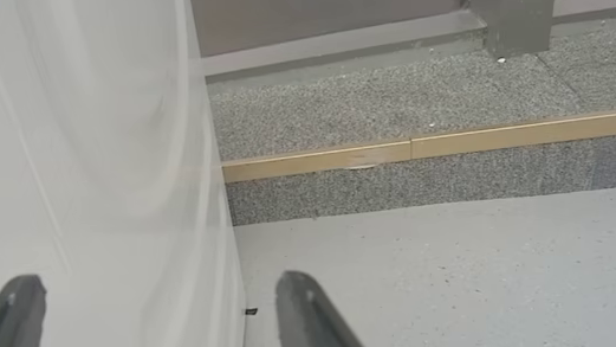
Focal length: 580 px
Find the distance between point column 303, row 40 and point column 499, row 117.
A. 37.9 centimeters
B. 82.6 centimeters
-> A. 37.9 centimeters
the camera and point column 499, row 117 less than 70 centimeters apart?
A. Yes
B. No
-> B. No
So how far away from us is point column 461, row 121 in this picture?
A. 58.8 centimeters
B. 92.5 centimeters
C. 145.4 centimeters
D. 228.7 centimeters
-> B. 92.5 centimeters
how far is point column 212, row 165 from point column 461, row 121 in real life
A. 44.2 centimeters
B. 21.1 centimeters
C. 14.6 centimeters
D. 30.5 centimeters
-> A. 44.2 centimeters
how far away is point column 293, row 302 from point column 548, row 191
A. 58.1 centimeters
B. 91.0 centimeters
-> B. 91.0 centimeters
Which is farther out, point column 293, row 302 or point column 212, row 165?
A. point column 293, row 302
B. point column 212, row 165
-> B. point column 212, row 165
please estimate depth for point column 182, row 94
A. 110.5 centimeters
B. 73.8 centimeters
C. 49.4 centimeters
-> C. 49.4 centimeters
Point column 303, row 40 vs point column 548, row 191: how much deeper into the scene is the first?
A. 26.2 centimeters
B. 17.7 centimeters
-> B. 17.7 centimeters
